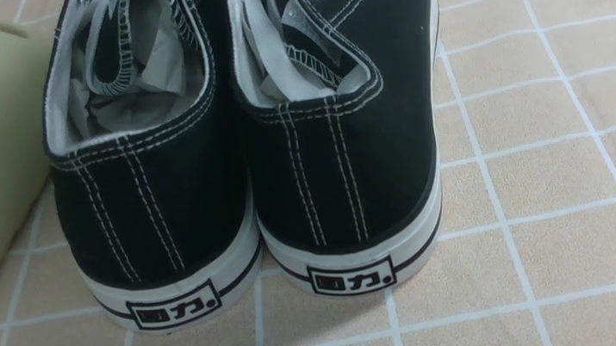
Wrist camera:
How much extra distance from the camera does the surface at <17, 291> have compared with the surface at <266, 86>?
3.4 inches more distance.

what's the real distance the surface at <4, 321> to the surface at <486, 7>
I get 10.6 inches.

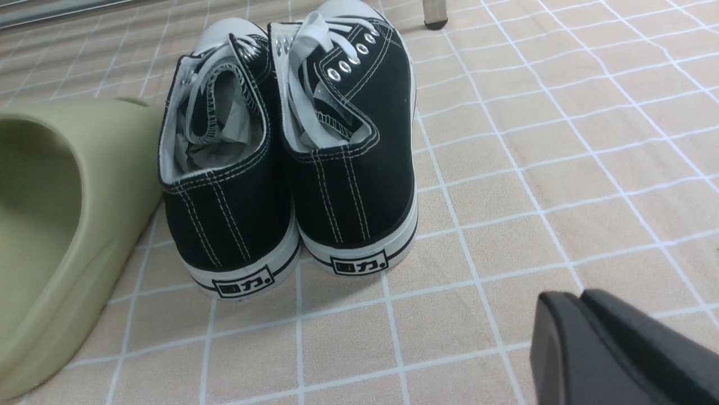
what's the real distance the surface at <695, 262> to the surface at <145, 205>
I get 12.9 inches.

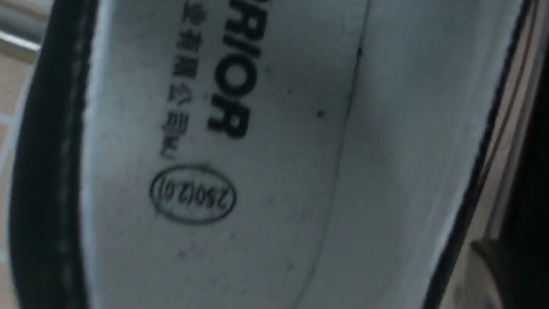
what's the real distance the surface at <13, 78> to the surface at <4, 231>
I get 1.9 inches.

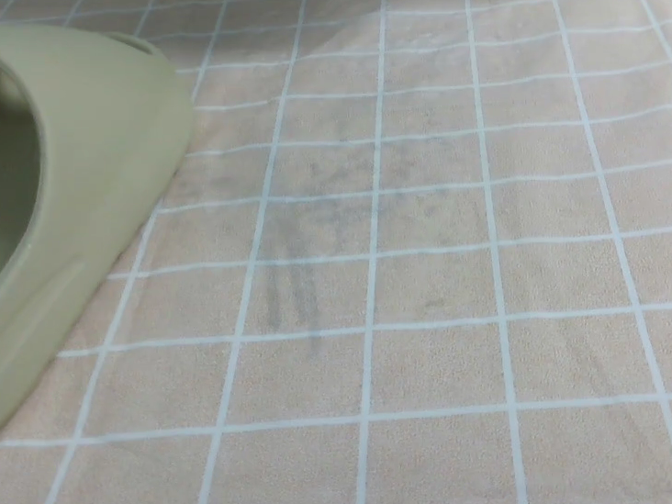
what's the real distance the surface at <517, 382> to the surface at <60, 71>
I get 8.6 inches.

